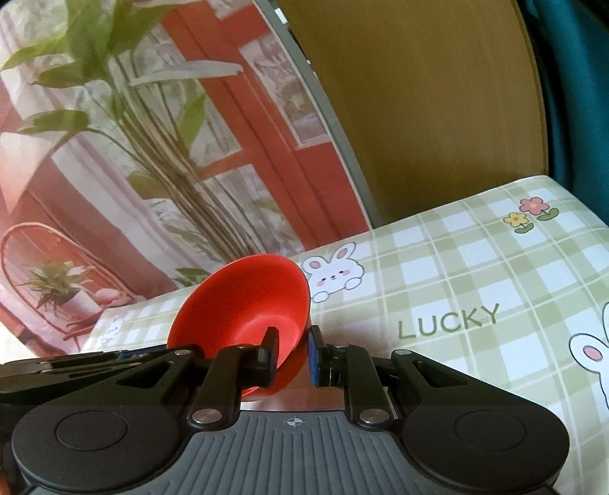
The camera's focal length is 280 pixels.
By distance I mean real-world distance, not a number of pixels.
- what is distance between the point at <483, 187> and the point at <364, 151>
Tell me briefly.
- They're about 185 millimetres apart.
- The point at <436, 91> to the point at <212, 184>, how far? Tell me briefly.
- I get 319 millimetres.
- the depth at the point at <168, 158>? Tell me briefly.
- The depth is 344 millimetres.
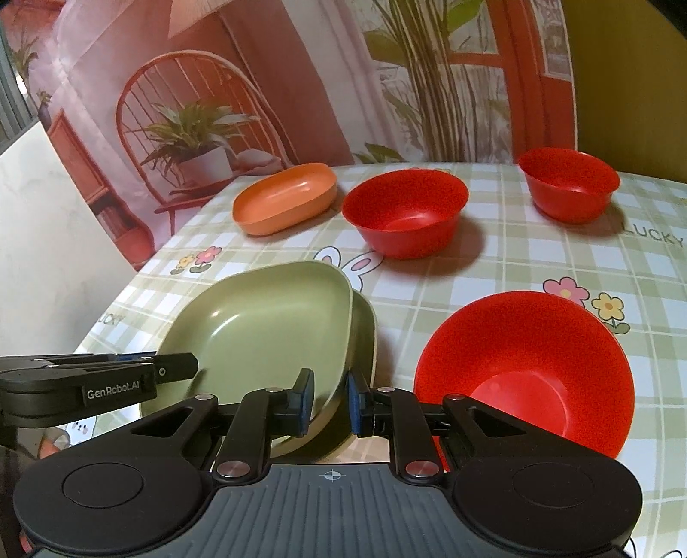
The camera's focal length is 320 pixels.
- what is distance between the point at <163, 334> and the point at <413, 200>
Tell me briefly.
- They're about 306 millimetres apart.
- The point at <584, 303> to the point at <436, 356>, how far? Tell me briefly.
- I get 148 millimetres.
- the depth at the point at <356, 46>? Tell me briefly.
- The depth is 364 millimetres.
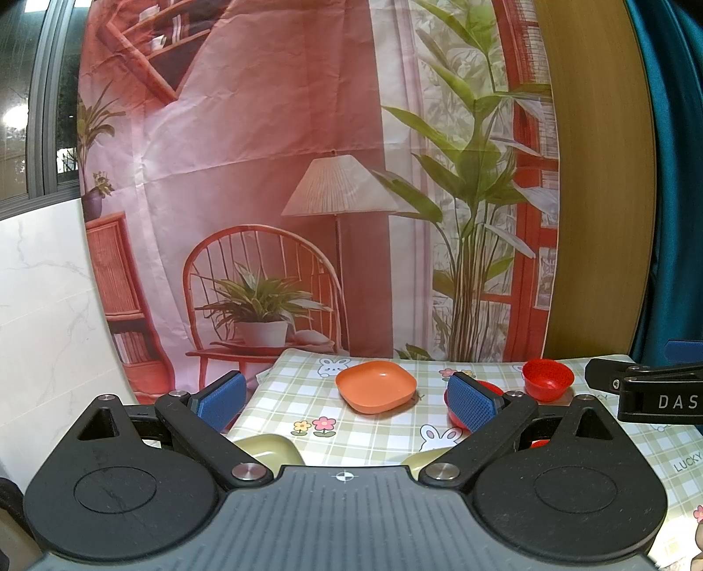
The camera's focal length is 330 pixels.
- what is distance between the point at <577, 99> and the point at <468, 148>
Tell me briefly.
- They're about 336 millimetres apart.
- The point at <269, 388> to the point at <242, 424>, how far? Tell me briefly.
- I get 125 millimetres.
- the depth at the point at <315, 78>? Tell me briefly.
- The depth is 560 millimetres.
